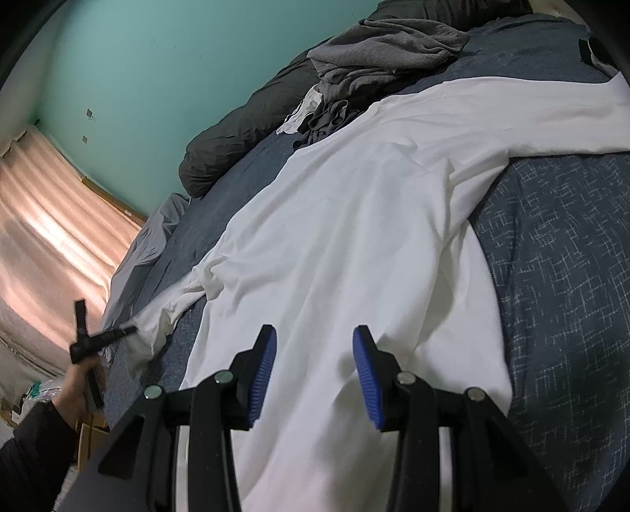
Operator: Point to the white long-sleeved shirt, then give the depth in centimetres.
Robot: x=354, y=244, 17.0 cm
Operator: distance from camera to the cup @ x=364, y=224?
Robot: I can't find the cup in this picture.
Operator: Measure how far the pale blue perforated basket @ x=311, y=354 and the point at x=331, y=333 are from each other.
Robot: No pale blue perforated basket in view, so I can't say.
